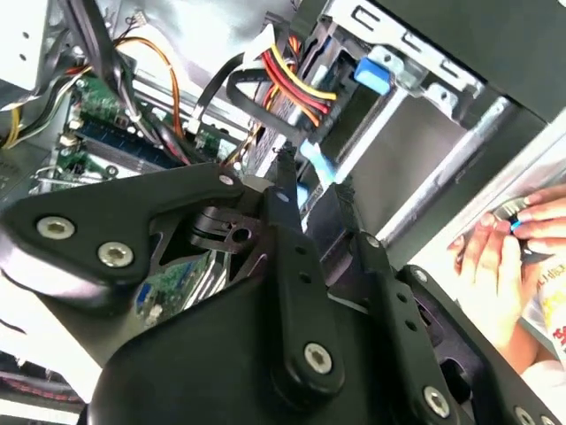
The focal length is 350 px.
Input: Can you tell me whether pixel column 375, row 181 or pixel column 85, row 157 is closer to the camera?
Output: pixel column 375, row 181
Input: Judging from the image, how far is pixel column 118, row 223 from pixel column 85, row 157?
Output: 0.304m
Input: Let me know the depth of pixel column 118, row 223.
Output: 0.074m
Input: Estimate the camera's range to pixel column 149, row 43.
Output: 0.273m
